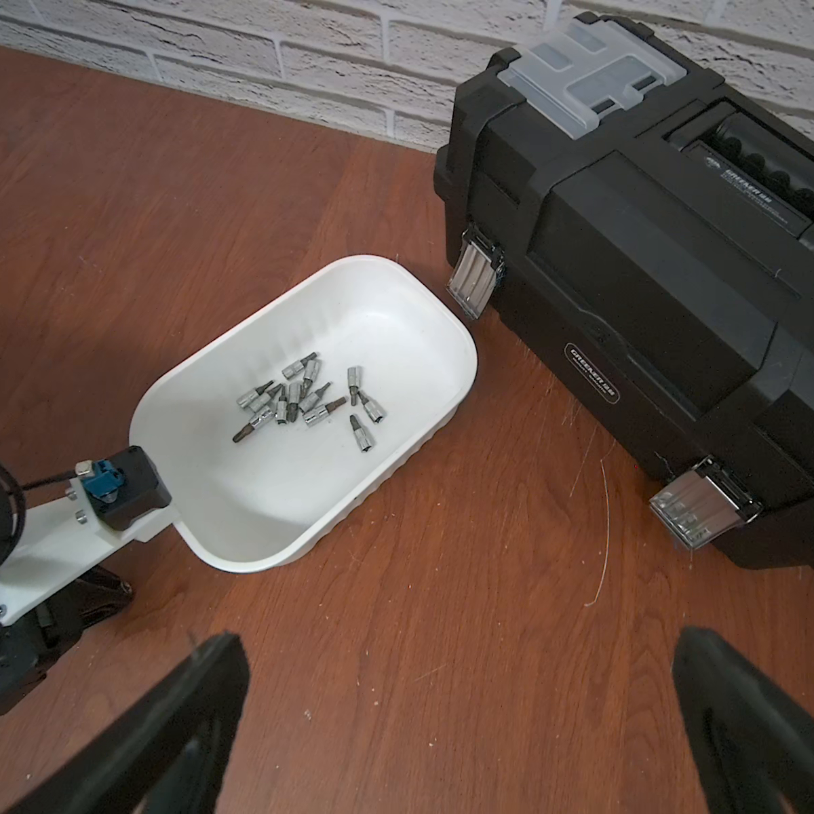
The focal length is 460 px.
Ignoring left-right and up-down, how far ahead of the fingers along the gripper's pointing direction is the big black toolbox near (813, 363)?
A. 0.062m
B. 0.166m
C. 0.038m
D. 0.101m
B
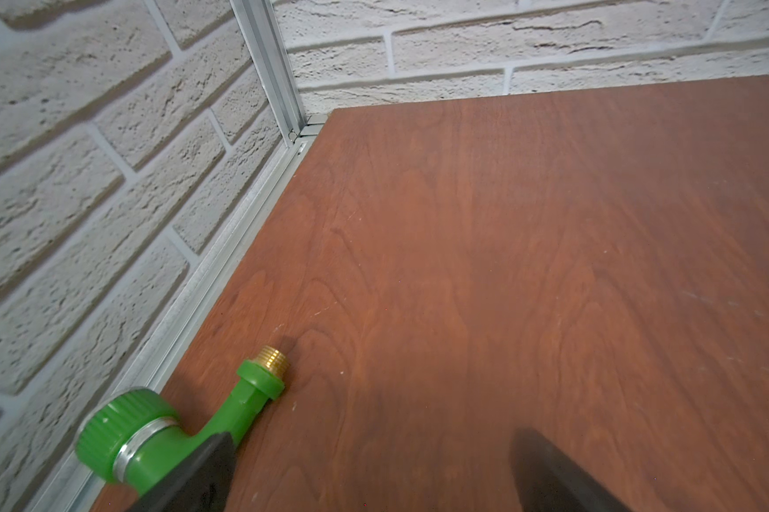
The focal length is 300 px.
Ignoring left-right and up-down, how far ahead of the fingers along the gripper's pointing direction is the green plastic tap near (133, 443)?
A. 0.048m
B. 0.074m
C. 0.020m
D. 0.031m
D
